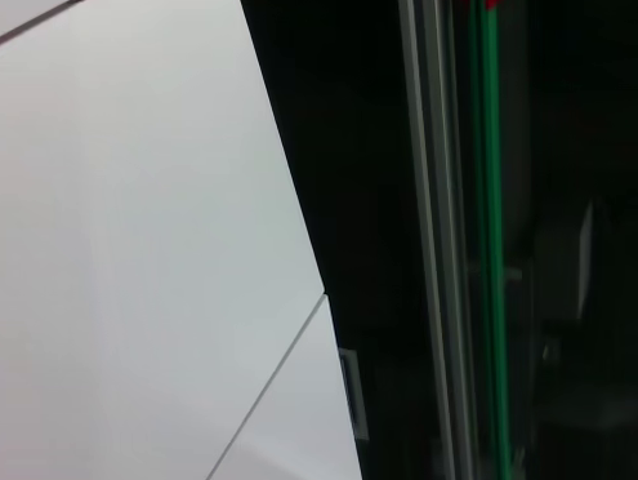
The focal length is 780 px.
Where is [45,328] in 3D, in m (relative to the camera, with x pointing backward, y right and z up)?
(-0.531, -0.183, -0.059)

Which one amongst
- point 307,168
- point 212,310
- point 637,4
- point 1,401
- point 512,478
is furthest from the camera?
point 512,478

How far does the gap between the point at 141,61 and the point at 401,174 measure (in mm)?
2055

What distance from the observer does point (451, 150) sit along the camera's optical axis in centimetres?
254.2

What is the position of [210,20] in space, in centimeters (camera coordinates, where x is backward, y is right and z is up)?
(-69.9, -9.5, 19.3)

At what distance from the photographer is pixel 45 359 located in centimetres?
53.1

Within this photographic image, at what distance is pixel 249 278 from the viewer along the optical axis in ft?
2.547

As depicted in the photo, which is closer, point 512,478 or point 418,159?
point 418,159

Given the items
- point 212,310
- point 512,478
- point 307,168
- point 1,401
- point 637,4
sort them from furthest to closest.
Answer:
point 512,478, point 307,168, point 637,4, point 212,310, point 1,401

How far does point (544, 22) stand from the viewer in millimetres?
2448

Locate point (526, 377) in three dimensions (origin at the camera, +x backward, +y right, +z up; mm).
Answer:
(-3131, 830, -551)

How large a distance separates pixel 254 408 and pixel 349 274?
85.49 inches

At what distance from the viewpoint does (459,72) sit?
2.438 meters

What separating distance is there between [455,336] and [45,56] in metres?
2.467

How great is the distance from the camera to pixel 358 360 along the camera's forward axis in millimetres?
3153

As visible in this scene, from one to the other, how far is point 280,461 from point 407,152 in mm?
1831

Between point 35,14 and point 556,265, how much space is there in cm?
257.4

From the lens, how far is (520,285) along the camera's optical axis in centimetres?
290.5

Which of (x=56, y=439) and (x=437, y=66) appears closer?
(x=56, y=439)

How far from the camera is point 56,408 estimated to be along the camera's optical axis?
54.2 cm

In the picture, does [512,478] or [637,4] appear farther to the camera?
[512,478]

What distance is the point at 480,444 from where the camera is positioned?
319.7 centimetres

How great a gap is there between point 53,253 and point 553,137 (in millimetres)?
2311
